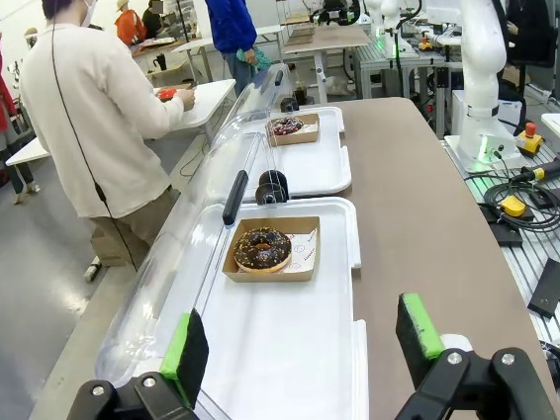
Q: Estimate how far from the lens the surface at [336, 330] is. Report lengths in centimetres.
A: 45 centimetres
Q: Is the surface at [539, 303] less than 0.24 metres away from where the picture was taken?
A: nope
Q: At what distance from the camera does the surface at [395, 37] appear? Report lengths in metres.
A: 2.20 metres
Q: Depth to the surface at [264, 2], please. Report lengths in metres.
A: 3.45 metres
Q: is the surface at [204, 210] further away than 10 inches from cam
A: yep
